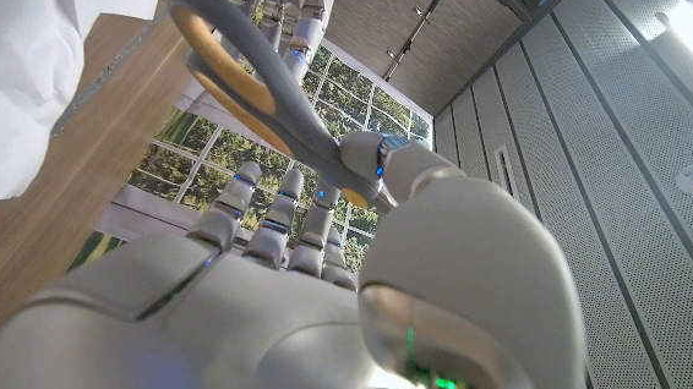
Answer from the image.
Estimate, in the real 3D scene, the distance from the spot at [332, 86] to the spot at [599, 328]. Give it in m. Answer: 1.307 m
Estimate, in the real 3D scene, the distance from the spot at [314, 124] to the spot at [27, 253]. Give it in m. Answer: 0.478 m
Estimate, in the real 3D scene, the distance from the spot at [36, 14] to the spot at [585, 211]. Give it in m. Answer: 1.646 m
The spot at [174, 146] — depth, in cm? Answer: 64.8 cm
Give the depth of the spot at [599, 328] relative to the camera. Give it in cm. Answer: 101.8 cm
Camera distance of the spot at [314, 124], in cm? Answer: 11.3 cm
